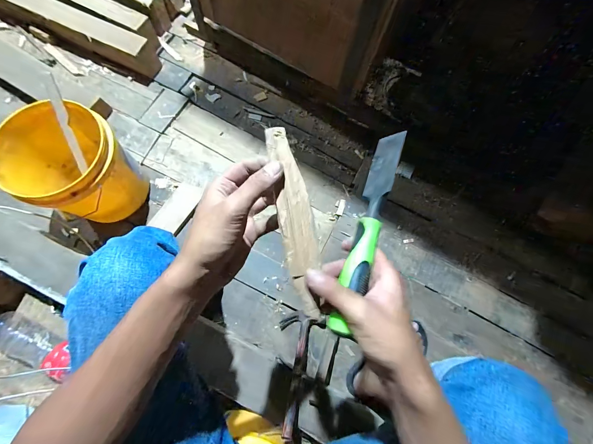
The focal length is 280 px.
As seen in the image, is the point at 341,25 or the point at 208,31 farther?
the point at 208,31

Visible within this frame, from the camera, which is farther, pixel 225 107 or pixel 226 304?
pixel 225 107

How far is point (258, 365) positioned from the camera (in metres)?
0.684

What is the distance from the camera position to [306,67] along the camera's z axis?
970 mm

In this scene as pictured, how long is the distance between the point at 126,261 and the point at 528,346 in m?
1.027

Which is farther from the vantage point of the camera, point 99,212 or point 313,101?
point 313,101

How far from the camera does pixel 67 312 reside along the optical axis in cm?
31.8

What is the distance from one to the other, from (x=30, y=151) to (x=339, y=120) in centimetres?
90.9

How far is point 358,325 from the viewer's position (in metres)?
0.260

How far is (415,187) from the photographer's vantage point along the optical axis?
0.931 m

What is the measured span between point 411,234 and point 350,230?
0.190 m

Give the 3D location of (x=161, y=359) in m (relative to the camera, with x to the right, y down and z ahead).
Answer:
(-0.138, 0.140, 0.285)

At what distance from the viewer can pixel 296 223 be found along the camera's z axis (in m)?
0.278

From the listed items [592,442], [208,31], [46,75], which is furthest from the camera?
[208,31]

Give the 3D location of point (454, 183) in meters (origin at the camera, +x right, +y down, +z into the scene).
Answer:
(0.496, -0.120, 0.877)

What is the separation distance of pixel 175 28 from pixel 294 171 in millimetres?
1128

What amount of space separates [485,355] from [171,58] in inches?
54.73

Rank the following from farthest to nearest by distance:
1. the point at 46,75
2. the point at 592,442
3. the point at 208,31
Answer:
the point at 208,31 → the point at 592,442 → the point at 46,75

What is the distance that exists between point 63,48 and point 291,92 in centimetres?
84.0

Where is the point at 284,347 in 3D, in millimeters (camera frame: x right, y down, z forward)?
(-32, 354, 788)

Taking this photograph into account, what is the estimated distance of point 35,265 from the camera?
735 mm

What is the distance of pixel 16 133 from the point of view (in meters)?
0.686

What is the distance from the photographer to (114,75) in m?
0.995
